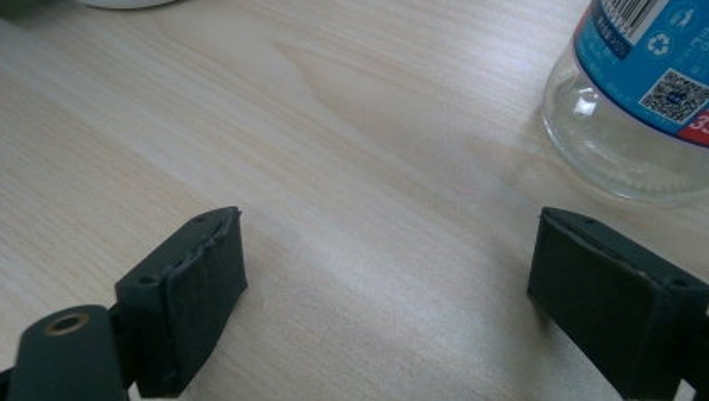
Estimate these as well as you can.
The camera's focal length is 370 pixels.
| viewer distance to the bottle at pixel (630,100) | 9.0 cm |
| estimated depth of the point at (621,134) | 9.8 cm |
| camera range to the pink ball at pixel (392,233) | can't see any pink ball |
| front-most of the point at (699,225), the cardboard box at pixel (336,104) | no cardboard box visible |
